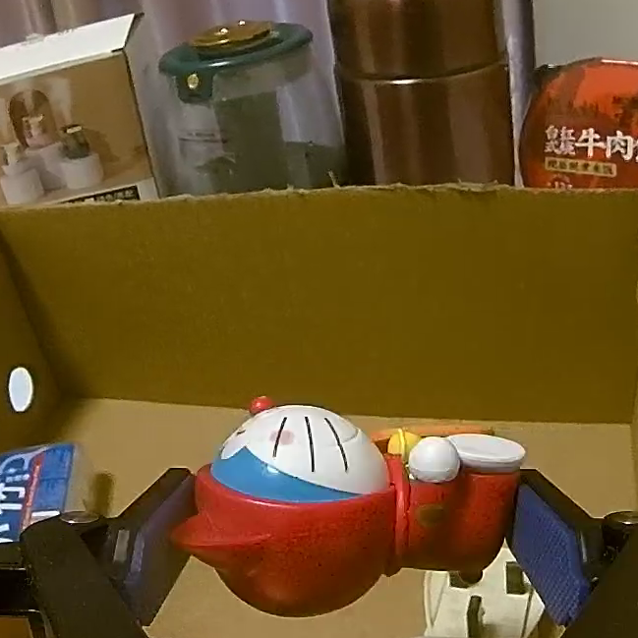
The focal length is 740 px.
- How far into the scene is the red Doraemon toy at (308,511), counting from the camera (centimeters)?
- ~11.8 cm
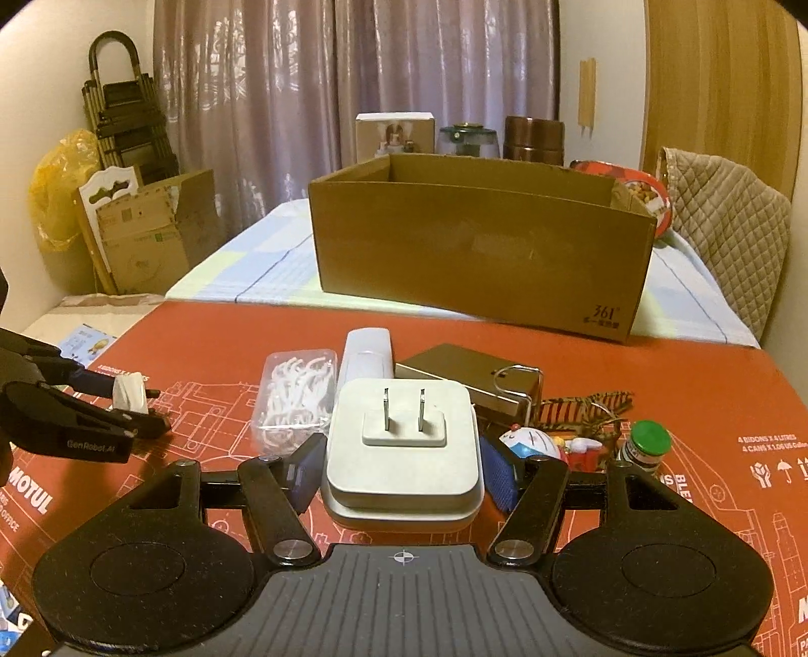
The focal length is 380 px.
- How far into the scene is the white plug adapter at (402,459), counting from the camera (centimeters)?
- ~11.6 cm
